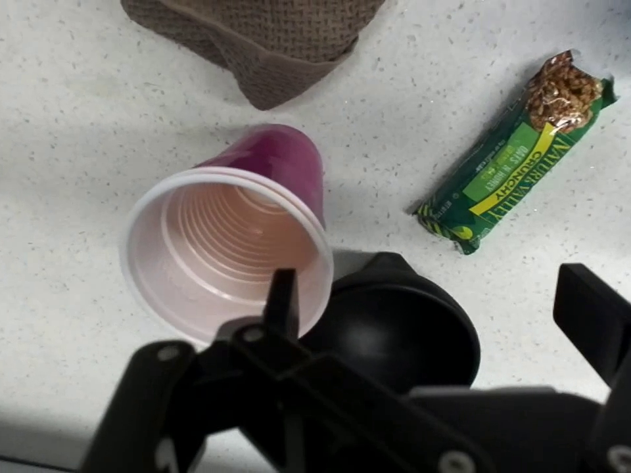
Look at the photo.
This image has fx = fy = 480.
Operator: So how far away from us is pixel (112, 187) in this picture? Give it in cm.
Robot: Pixel (112, 187) has a depth from the camera of 34.6cm.
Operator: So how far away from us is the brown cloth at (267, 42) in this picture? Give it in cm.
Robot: The brown cloth at (267, 42) has a depth from the camera of 24.0cm.
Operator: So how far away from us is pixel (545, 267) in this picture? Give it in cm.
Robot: Pixel (545, 267) has a depth from the camera of 33.3cm.
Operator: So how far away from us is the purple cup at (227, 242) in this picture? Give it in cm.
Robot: The purple cup at (227, 242) has a depth from the camera of 25.7cm.
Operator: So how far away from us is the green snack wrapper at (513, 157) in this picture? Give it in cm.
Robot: The green snack wrapper at (513, 157) has a depth from the camera of 27.0cm.
